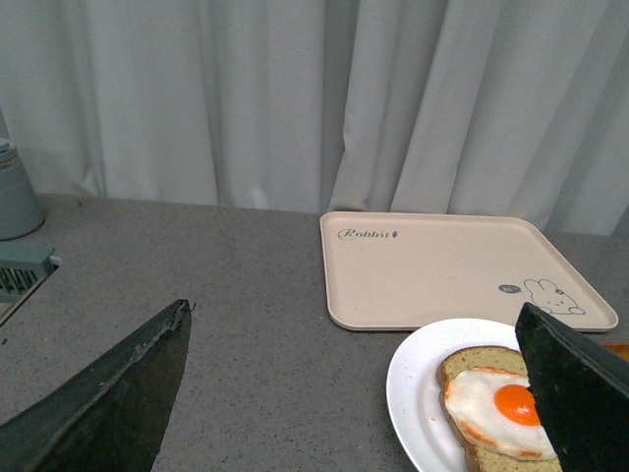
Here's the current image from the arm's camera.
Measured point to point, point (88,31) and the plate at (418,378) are 24.2 inches apart.
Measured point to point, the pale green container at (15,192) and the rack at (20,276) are 5.0 inches apart.
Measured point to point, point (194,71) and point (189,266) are 11.1 inches apart.
